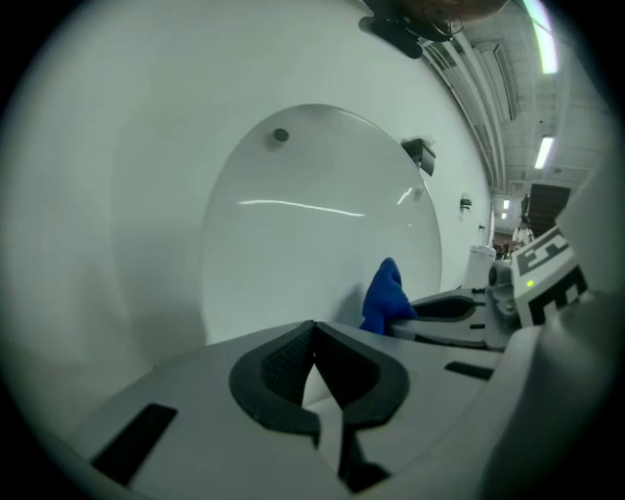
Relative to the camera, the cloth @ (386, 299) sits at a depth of 5.2 inches.
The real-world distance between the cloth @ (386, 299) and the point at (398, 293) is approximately 0.7 inches.
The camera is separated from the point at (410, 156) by 21.4 inches.
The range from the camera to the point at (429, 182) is 28.3 inches.
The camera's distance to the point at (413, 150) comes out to 20.5 inches.
